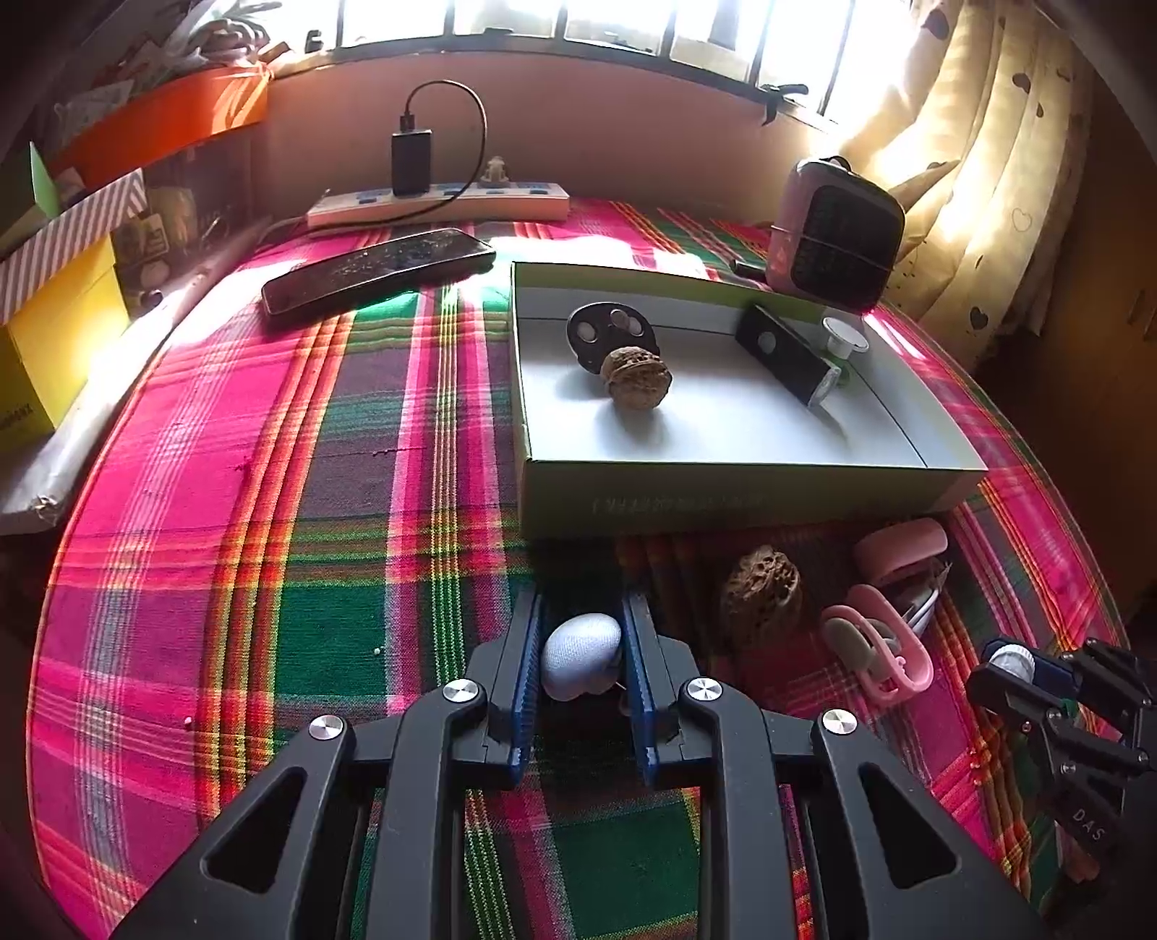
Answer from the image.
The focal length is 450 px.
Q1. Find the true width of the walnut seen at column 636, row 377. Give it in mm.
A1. Approximately 29 mm

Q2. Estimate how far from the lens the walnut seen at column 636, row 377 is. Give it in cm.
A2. Approximately 17.5 cm

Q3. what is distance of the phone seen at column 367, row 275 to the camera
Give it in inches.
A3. Approximately 9.3 in

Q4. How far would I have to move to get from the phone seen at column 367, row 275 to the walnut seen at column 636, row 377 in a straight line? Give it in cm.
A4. Approximately 19.1 cm

